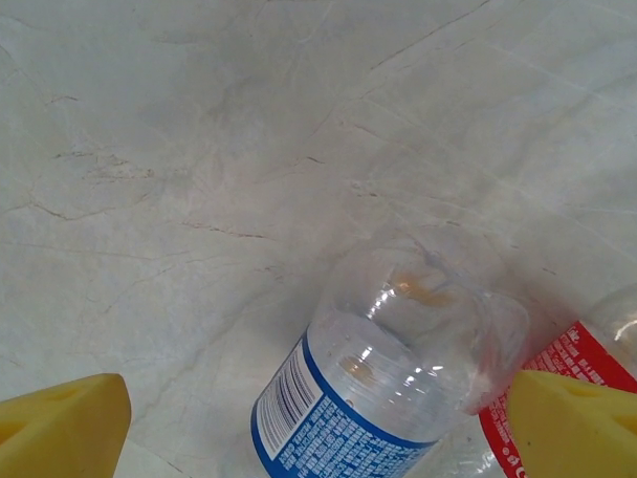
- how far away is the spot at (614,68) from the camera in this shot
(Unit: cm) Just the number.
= 13.4
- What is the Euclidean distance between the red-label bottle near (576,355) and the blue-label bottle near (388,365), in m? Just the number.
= 0.056
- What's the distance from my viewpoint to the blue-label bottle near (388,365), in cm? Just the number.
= 12.2
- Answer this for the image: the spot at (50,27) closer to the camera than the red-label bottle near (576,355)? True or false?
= False
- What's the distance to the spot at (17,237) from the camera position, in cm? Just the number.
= 21.1
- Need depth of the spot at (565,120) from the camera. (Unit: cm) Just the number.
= 14.0
